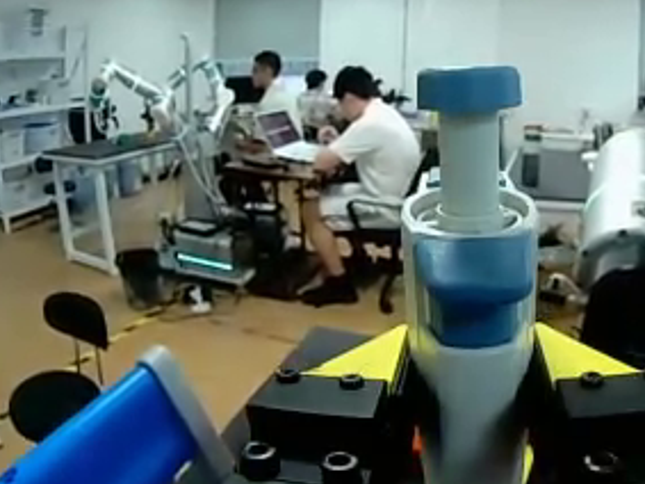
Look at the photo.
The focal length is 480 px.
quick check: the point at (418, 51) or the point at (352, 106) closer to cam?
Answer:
point at (352, 106)
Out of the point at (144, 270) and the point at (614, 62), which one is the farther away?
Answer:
point at (614, 62)
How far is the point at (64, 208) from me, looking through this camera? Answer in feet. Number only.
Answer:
10
